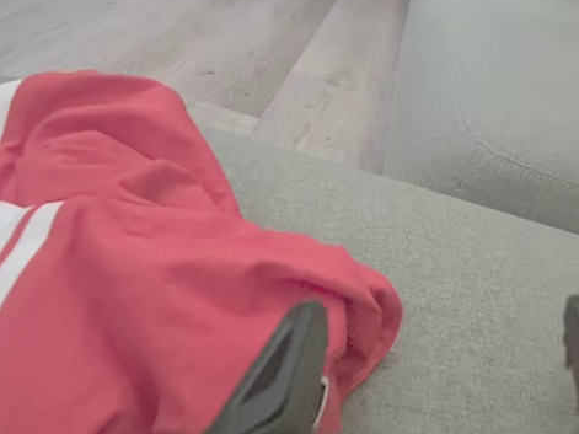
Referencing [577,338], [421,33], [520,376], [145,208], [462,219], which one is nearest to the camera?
[577,338]

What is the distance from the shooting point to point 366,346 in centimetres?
20.8

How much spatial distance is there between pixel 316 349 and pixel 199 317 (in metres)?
0.08

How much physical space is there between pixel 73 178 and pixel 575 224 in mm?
482

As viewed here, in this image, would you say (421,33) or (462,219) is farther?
(421,33)

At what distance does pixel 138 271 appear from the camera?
18.2 centimetres

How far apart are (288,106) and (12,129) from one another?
108.7 centimetres

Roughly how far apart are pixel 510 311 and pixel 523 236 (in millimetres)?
98

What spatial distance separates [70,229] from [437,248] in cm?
18.5

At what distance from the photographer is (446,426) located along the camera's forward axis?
21.2cm

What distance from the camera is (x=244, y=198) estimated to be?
32.7cm

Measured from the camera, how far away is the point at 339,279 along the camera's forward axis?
0.19m

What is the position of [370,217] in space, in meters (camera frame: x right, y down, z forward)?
(0.045, 0.000, 0.338)

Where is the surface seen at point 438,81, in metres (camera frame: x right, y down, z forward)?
(0.190, -0.175, 0.767)

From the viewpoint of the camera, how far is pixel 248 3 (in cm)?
188.0

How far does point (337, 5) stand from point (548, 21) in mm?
1225

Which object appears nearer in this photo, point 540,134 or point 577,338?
point 577,338

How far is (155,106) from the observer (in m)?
0.29

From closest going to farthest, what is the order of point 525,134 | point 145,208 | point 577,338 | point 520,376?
point 577,338 → point 145,208 → point 520,376 → point 525,134

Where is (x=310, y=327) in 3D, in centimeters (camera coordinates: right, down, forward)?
(0.3, 1.7, 9.6)

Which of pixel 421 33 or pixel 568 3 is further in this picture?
pixel 568 3

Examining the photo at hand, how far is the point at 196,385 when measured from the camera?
165 mm

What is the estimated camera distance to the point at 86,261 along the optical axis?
0.631ft
